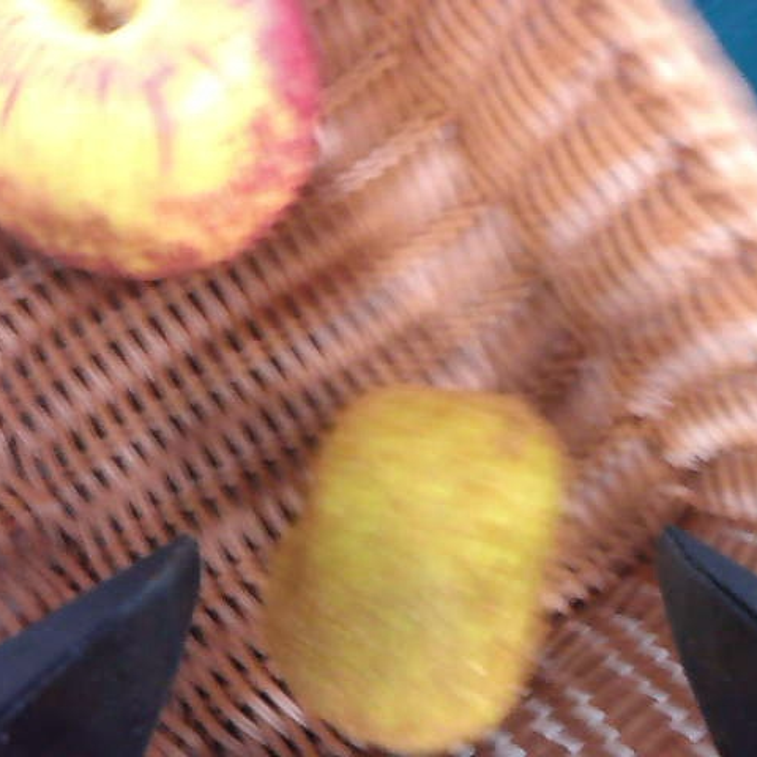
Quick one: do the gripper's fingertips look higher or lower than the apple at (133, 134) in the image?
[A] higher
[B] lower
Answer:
B
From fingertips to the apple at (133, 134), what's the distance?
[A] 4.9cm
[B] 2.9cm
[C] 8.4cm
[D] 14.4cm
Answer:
C
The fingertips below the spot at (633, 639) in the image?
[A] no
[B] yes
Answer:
A
